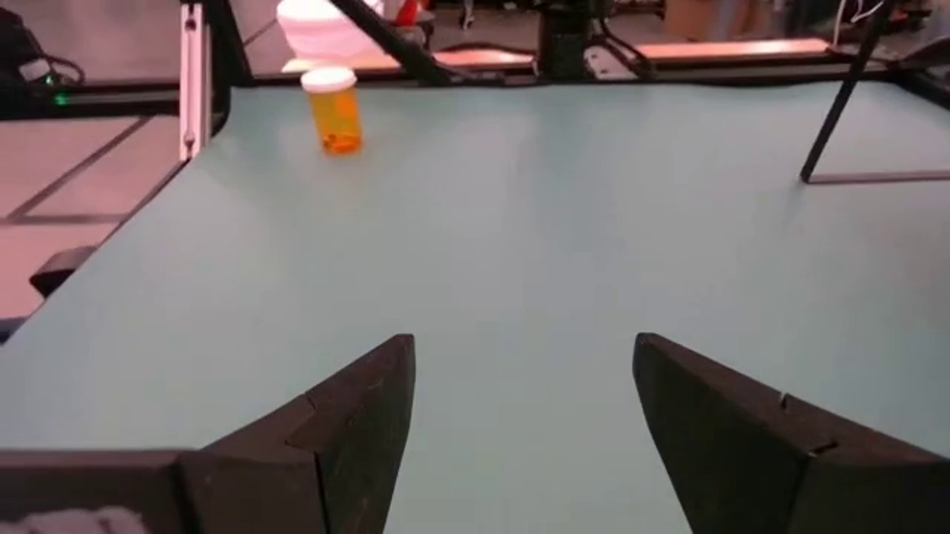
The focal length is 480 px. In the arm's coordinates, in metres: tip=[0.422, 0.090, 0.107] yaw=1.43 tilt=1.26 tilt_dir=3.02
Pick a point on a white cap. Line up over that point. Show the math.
White cap: pixel (328, 79)
Spot straight below the gripper: below the picture
Error right in the picture ≈ -0.139 m
Error up in the picture ≈ 0.345 m
Picture right, in the arm's axes = (cos(yaw), sin(yaw)) = (cos(1.43), sin(1.43)) = (0.140, 0.990)
Picture up, in the arm's axes = (-sin(yaw), cos(yaw)) = (-0.990, 0.140)
Move = error right × picture right + error up × picture up = -0.139 × (0.140, 0.990) + 0.345 × (-0.990, 0.140) = (-0.361, -0.089) m
Goal = tip + move = (0.422, 0.090) + (-0.361, -0.089) = (0.061, 0.001) m
Length of the move = √((-0.361)² + (-0.089)²) = 0.372 m
Lined up before the move (within 0.02 m)? 0.372 ≥ 0.02, so no
